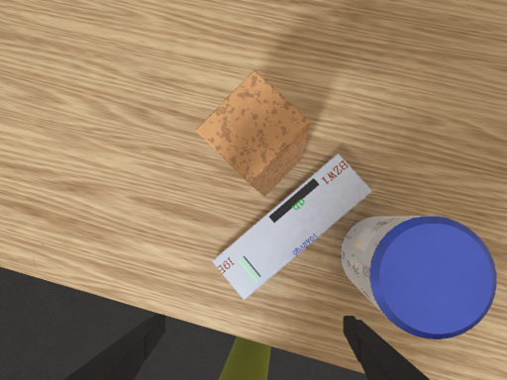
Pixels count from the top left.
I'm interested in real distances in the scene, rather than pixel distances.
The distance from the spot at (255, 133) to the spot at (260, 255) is 0.139m.
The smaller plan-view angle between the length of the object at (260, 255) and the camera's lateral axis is 40 degrees.
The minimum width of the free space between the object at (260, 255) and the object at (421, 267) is 0.013m.
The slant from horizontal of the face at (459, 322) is 1 degree.
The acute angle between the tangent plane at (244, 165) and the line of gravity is 90 degrees.
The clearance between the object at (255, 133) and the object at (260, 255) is 0.014m.
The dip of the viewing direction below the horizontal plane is 83 degrees.
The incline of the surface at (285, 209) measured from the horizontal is 0 degrees.
